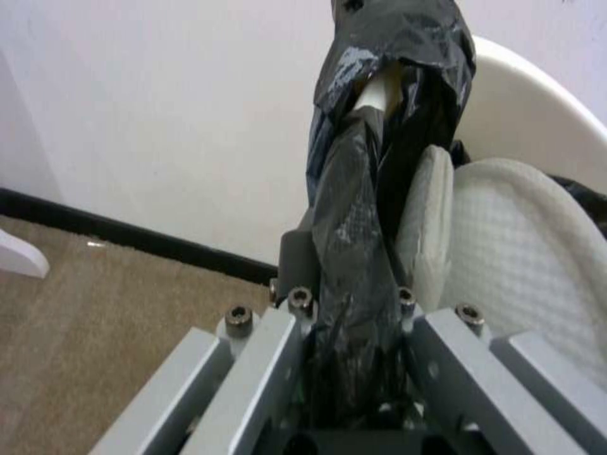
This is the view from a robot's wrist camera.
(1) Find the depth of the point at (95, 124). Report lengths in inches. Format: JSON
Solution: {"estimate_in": 23.4}
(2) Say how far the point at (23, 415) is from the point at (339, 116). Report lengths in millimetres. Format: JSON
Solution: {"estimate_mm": 622}
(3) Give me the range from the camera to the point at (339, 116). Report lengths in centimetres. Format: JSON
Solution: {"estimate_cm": 10.4}
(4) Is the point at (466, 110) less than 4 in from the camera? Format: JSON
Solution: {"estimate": false}
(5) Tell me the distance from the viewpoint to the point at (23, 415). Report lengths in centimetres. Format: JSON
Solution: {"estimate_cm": 46.9}
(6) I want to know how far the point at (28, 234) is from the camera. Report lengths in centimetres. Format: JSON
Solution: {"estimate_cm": 64.8}
